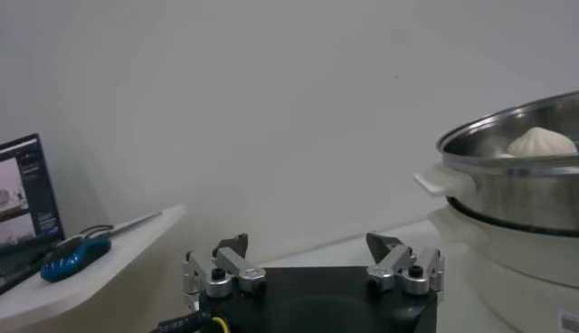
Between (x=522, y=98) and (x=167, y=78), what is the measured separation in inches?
29.39

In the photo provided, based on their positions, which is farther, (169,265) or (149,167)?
(169,265)

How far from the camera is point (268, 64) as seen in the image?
0.626 m

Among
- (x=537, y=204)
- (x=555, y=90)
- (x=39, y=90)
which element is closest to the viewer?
(x=537, y=204)

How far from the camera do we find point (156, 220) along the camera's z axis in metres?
0.562

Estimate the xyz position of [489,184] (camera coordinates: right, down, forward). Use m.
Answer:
(0.196, 0.015, 0.292)

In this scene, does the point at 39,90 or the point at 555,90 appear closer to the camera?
the point at 555,90

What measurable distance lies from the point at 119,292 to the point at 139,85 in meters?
0.530

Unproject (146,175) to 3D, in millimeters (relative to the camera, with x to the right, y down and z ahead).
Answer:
(-342, 14, 693)

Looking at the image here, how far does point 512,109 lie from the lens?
0.454 meters

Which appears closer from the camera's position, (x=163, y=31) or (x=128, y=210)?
(x=163, y=31)

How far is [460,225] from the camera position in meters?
0.340

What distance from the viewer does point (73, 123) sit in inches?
26.72

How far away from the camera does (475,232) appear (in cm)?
32.2

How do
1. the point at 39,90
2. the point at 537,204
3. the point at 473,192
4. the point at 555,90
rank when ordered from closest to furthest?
the point at 537,204
the point at 473,192
the point at 555,90
the point at 39,90

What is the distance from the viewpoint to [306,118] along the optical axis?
0.645 metres

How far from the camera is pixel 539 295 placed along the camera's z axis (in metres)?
0.291

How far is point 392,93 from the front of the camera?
621 millimetres

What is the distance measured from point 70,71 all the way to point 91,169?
223 millimetres

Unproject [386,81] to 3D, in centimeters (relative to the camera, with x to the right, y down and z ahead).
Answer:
(19.7, -18.2, 61.7)

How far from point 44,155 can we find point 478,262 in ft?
2.705

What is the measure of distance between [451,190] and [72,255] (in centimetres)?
47.5

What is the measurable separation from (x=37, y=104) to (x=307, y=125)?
0.620 m
